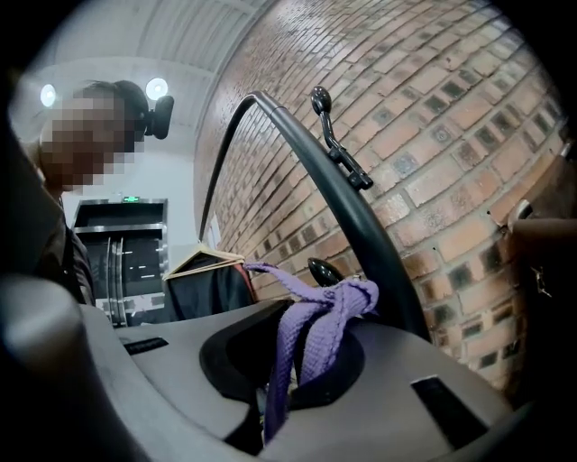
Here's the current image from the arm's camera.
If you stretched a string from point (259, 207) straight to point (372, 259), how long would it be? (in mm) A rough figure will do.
Going straight from point (259, 207) to point (372, 259) covers 568 millimeters.
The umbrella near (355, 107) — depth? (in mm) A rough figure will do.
No umbrella in view, so I can't say.
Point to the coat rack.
(361, 212)
